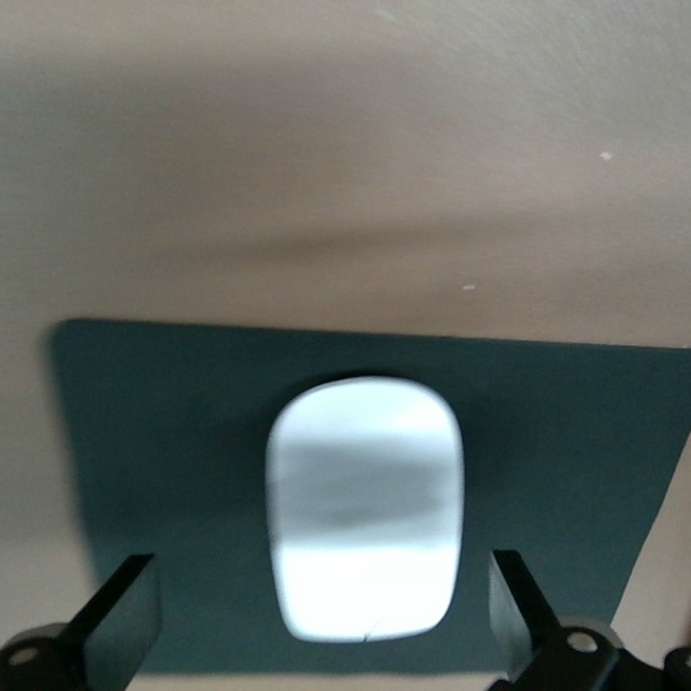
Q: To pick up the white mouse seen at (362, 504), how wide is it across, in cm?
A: Around 6.2 cm.
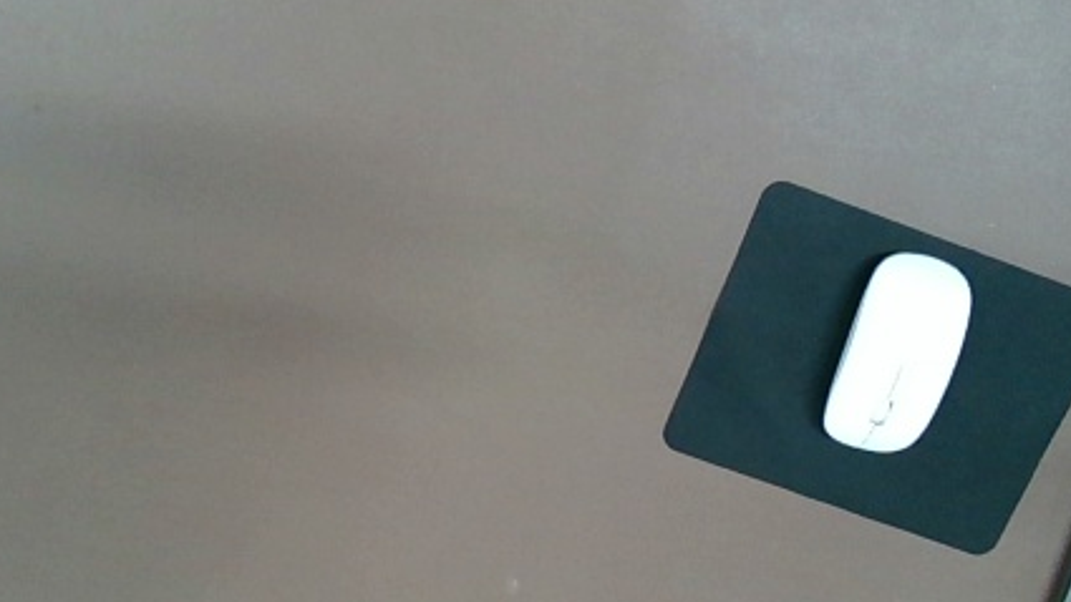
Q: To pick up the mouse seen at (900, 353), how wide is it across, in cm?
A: Around 6.0 cm.
